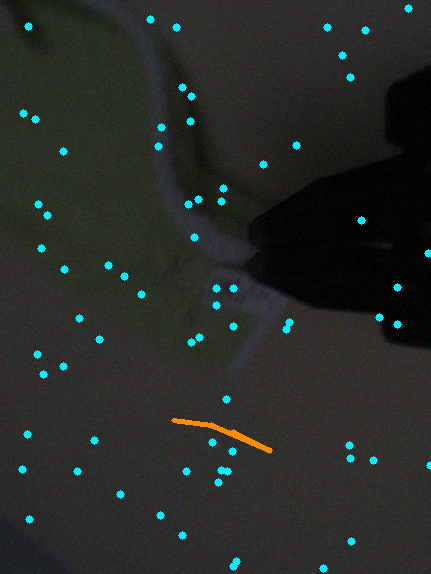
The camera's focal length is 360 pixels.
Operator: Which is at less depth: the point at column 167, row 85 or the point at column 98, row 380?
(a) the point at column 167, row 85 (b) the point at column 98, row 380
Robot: a
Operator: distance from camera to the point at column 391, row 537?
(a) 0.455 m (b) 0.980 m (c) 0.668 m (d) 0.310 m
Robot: d
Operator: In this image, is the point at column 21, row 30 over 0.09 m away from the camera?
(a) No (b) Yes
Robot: b
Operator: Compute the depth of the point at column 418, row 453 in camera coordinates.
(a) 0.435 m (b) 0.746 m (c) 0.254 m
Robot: c
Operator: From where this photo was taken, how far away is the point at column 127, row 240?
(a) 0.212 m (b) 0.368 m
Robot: a
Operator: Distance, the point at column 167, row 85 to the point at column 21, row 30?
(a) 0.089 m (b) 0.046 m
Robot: a
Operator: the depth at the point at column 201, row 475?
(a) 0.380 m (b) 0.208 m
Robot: a
